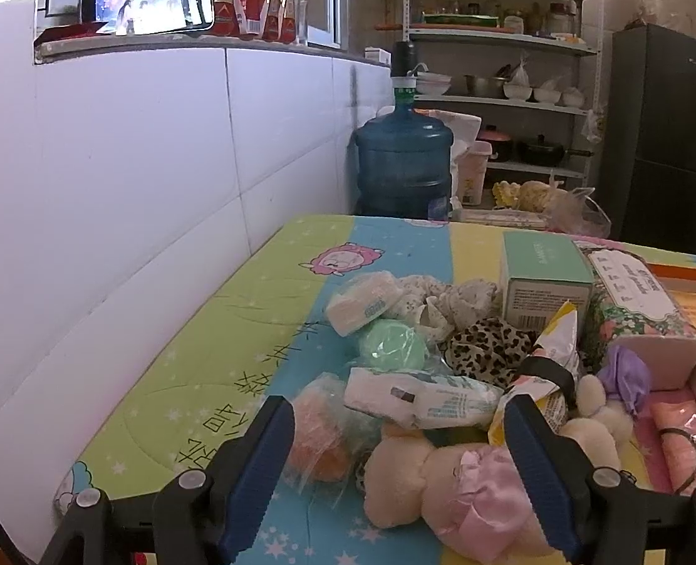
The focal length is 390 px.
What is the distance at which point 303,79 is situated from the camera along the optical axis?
62.1cm

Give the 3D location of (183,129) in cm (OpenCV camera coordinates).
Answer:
(-17.0, -15.4, 34.2)

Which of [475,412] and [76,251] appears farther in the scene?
[76,251]

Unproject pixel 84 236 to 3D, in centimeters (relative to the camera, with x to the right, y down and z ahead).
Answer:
(-20.1, -3.6, 23.9)

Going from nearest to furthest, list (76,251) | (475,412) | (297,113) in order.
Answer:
(475,412) < (76,251) < (297,113)

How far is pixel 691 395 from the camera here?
0.646 feet

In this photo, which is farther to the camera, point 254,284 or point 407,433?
point 254,284

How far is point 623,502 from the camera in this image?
0.05 meters

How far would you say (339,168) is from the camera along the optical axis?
89.9cm

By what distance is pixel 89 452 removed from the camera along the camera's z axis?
21.8 centimetres

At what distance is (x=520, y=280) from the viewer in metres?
0.25

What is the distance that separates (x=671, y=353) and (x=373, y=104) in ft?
4.01

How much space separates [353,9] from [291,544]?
212.3cm

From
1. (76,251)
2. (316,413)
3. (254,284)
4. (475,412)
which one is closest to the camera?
(475,412)

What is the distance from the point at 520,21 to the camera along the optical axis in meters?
1.61

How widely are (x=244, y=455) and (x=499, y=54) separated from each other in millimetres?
2295

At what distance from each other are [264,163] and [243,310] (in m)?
0.26

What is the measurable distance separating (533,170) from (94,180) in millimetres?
2004

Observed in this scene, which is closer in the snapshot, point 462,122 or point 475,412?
point 475,412

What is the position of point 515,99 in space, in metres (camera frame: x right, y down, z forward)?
(0.805, -0.933, 1.641)

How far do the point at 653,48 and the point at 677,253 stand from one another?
156.5cm

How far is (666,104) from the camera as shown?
3.990ft

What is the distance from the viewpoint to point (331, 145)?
0.82 meters
